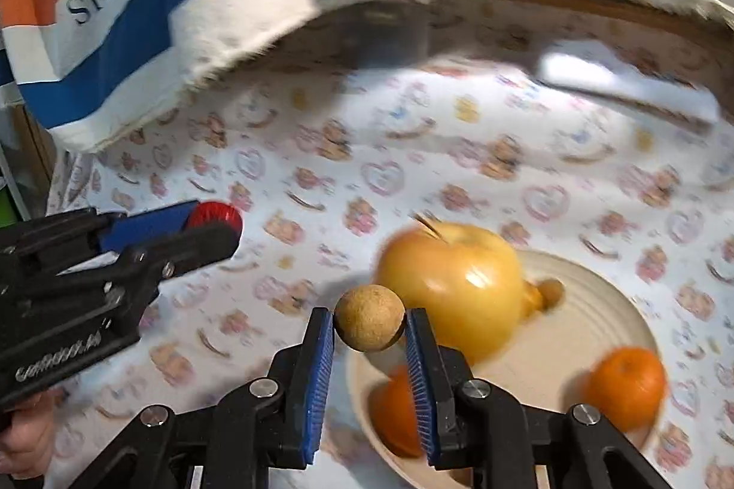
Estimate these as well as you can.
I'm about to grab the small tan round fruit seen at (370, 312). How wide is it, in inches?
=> 0.9 inches.
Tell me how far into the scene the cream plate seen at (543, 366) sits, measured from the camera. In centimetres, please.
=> 19.9 centimetres.
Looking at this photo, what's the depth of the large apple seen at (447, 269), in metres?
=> 0.178 metres.
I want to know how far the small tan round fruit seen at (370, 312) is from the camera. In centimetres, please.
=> 11.4 centimetres.
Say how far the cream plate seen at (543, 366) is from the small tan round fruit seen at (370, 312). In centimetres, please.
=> 15.1 centimetres.
